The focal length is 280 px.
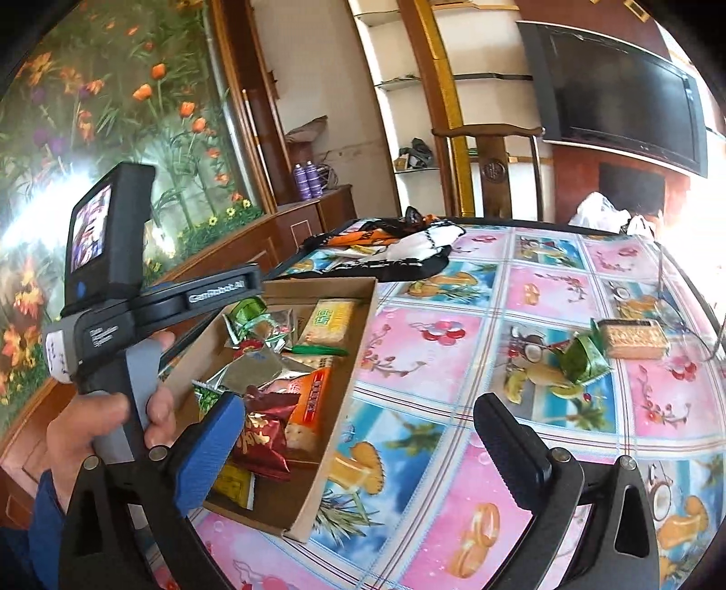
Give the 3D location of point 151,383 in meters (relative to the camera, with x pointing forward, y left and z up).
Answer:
(0.136, 0.130, -0.044)

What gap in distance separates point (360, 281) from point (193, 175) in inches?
46.47

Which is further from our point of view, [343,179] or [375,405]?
[343,179]

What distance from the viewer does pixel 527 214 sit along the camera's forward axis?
129.3 centimetres

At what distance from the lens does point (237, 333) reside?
0.303 m

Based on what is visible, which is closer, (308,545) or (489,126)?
(308,545)

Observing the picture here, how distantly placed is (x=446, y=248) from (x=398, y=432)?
34.2cm

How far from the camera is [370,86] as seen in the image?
107.7cm

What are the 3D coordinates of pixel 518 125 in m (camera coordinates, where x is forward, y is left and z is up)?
(1.020, -0.833, 0.975)

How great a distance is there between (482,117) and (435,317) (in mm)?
1403

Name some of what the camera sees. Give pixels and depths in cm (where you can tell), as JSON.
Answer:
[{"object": "dark red packet", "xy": [263, 436], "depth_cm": 16.4}, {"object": "green wrapper", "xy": [581, 359], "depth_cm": 17.9}, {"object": "biscuit pack", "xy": [633, 338]}, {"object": "table", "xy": [453, 476], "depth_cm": 16.1}]

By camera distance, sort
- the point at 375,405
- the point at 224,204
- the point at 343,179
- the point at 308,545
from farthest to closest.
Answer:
the point at 343,179
the point at 224,204
the point at 375,405
the point at 308,545

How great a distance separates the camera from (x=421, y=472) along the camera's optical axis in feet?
0.558

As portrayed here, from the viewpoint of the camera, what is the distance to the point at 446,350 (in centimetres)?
26.7

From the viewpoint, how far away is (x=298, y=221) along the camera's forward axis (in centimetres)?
144.5

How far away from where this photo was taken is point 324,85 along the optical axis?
1328 millimetres

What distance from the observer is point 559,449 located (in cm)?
6.1

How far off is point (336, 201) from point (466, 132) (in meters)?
0.921
